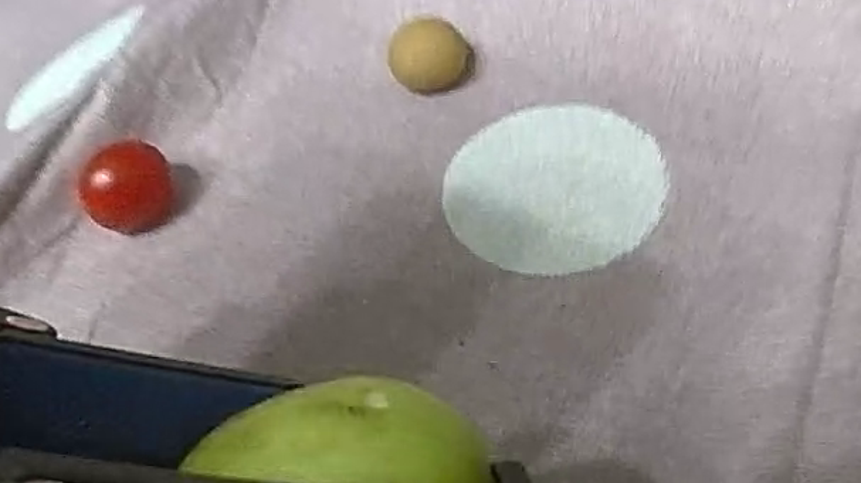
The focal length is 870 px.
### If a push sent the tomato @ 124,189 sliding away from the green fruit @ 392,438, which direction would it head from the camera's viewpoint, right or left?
left

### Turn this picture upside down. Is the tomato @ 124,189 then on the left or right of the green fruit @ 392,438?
right

